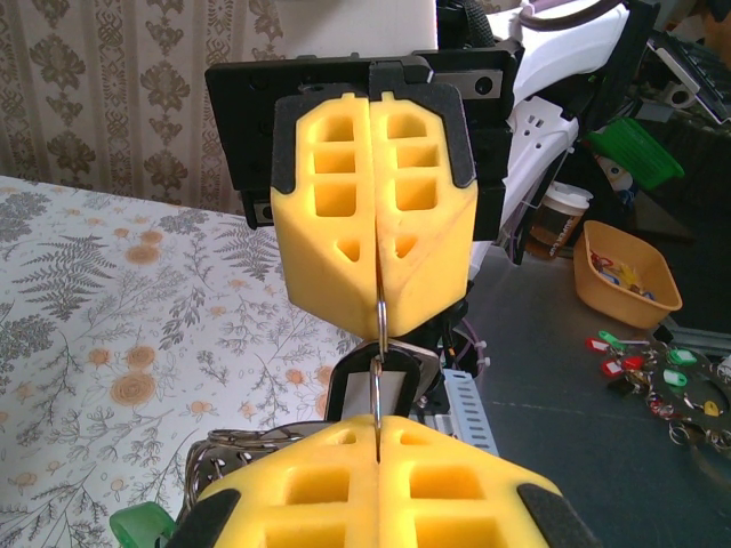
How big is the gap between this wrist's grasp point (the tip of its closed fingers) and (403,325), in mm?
24

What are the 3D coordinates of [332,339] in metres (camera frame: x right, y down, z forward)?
(-0.046, 0.082, 0.560)

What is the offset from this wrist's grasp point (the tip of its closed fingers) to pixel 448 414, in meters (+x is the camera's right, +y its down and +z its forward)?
(0.090, 0.128, 0.422)

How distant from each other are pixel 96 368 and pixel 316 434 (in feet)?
1.492

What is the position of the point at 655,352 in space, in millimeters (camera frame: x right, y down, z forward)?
(437, 119, 675)

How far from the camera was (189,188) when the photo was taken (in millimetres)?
751

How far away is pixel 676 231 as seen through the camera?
1.277m

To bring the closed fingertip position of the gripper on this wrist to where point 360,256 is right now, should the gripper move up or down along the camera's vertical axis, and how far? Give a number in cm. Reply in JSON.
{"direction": "up", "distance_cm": 3.8}

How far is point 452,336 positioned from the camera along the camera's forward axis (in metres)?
0.620

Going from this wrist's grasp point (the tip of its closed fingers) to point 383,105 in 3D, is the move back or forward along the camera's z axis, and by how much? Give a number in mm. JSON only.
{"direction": "forward", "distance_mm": 28}

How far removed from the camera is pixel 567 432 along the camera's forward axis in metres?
0.540

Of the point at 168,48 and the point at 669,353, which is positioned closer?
the point at 168,48

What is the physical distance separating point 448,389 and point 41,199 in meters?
0.619

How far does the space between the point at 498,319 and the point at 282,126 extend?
61.3cm

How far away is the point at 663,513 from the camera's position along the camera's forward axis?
48.6cm

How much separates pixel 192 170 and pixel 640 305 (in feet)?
2.515

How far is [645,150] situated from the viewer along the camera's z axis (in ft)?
4.063

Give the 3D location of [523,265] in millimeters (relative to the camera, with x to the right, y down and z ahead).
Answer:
(285, -17, 822)

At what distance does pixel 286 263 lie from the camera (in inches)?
4.29

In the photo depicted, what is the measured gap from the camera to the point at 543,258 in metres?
0.860

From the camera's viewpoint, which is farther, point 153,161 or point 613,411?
point 153,161

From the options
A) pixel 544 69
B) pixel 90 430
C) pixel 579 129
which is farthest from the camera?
pixel 579 129

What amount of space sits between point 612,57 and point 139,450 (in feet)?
1.806

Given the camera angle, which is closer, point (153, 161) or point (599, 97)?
point (599, 97)

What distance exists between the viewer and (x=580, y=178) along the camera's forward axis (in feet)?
3.996

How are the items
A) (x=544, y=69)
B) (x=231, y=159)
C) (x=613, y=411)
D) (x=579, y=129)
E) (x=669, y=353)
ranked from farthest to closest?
(x=669, y=353), (x=613, y=411), (x=579, y=129), (x=544, y=69), (x=231, y=159)

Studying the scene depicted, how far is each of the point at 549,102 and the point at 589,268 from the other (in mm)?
394
